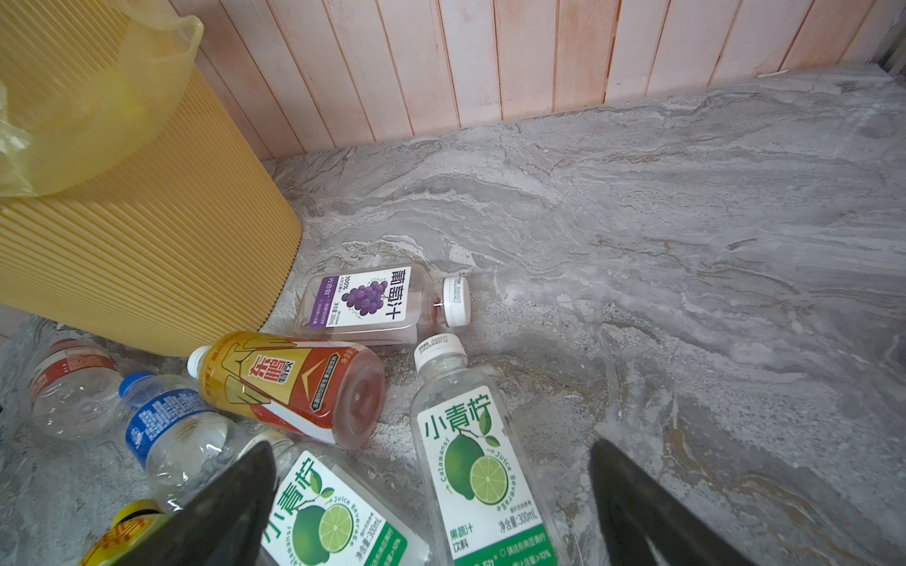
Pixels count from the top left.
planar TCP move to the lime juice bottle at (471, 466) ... 2.6 centimetres to the right; 9.4 centimetres down
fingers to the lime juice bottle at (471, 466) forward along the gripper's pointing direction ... 6.1 centimetres
